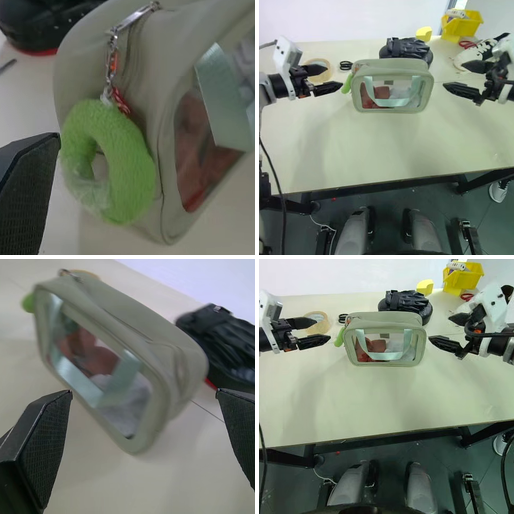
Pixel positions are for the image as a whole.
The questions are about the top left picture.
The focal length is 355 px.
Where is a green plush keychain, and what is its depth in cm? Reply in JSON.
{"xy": [111, 158], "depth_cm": 17.5}
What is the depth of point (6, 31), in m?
0.416
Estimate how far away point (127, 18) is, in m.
0.188
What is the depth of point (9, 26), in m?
0.409
